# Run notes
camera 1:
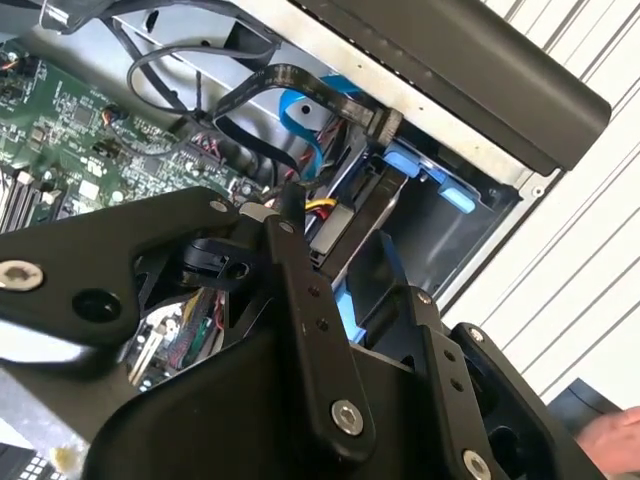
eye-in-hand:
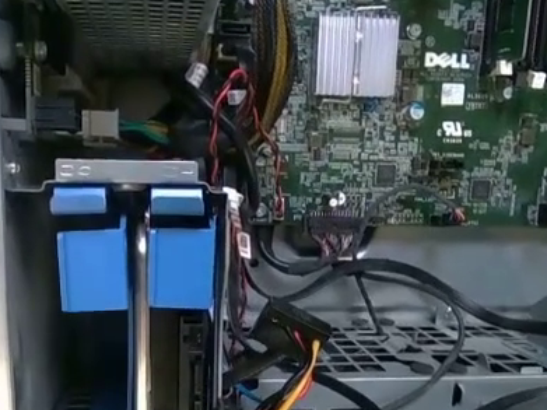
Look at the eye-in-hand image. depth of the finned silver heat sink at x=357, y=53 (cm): 29.7
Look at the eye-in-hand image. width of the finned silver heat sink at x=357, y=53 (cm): 4.4
